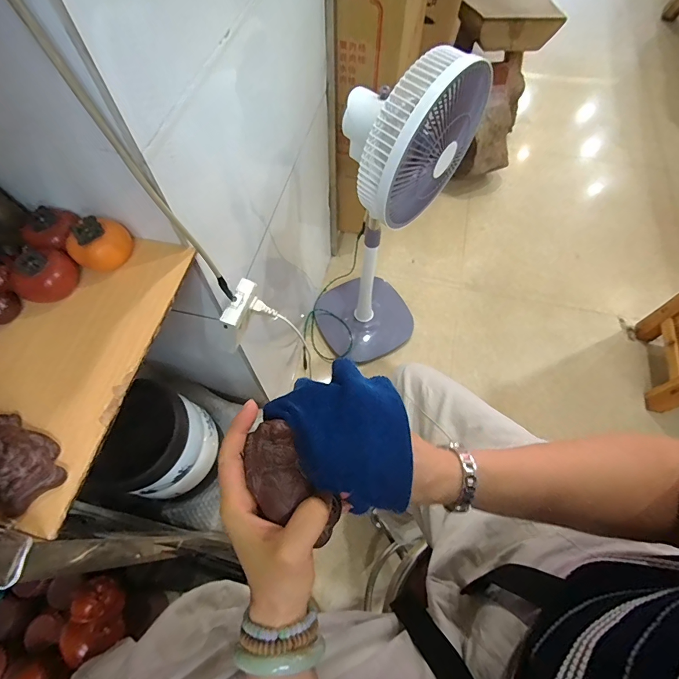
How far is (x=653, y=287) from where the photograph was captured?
1363 mm

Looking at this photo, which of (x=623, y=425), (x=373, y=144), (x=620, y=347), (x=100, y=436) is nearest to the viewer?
(x=100, y=436)

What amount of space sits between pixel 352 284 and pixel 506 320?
1.752ft

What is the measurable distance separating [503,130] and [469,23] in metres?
0.43

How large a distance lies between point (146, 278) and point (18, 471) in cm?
21.8

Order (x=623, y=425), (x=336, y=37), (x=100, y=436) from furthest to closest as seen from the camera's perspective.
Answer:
(x=623, y=425) → (x=336, y=37) → (x=100, y=436)

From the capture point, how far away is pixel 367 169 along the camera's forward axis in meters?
0.58

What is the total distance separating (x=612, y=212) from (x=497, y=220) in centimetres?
47.0

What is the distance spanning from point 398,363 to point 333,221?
1.687 ft

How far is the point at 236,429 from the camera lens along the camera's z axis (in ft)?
0.95

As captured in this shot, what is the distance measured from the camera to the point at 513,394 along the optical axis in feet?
3.86

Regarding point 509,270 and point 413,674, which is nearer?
point 413,674

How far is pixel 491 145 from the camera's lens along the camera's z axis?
1.38 meters

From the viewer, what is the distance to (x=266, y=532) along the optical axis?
0.27 metres

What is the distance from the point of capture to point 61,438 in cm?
35.4

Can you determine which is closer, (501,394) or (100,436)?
(100,436)

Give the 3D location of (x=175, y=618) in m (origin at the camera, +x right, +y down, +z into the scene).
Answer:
(-0.168, 0.286, 0.391)

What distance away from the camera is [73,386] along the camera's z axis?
0.38 metres

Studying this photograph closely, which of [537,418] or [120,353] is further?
[537,418]

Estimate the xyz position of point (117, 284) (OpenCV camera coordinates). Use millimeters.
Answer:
(-248, -61, 429)

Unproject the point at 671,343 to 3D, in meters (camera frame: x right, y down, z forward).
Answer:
(0.946, 0.012, 1.092)

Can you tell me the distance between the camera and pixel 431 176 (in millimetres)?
634

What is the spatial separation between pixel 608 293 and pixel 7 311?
1.61m
